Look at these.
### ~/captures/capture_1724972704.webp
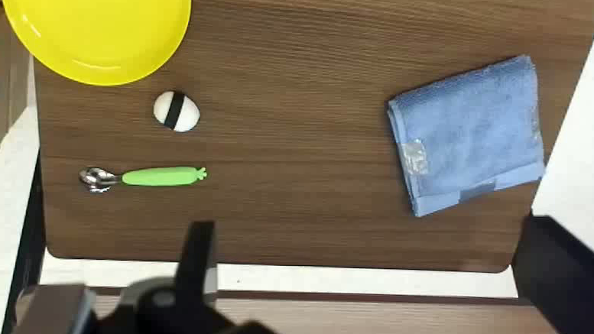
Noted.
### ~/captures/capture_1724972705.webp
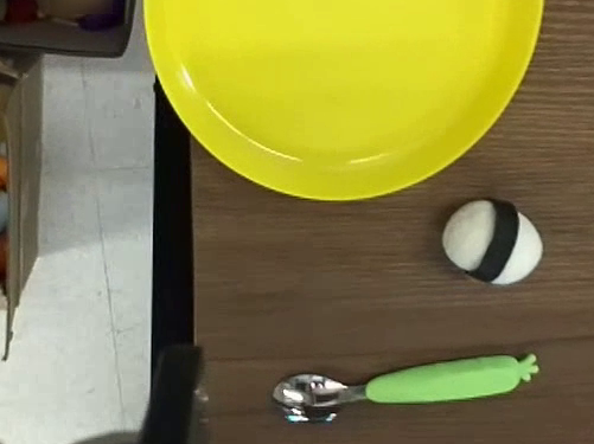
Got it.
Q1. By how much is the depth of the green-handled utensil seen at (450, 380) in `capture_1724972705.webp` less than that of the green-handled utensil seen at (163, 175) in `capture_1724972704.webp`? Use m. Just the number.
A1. 0.178

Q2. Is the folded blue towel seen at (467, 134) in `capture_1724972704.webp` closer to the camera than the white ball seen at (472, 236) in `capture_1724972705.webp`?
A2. no

